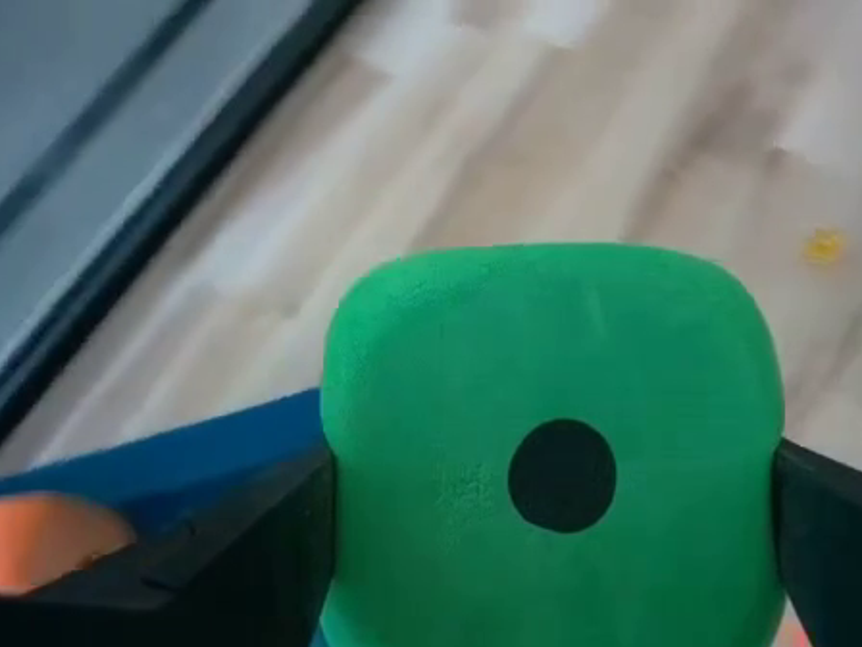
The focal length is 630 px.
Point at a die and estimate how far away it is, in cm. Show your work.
Location: (553, 463)
Endpoints: (339, 468), (770, 468)
Size in the image = 770 − 339 = 431 px
Physical size ≈ 6.9 cm
Depth = focal length × physical size ÷ size in the image = 630 × 6.9 ÷ 431 = 10.1 cm
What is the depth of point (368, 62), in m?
0.393
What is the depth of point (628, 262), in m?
0.101
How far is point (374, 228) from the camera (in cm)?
36.0
